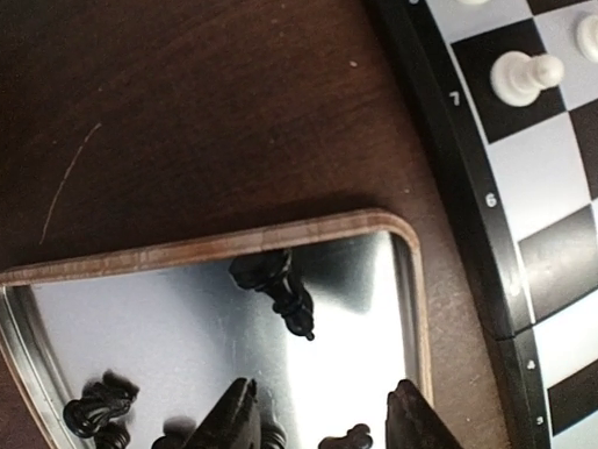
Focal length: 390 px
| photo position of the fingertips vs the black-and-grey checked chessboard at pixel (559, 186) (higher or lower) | lower |
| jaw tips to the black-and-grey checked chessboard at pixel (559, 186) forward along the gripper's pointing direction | 0.038 metres |
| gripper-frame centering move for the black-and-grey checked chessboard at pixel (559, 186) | right: 0.075 metres, then up: 0.044 metres |
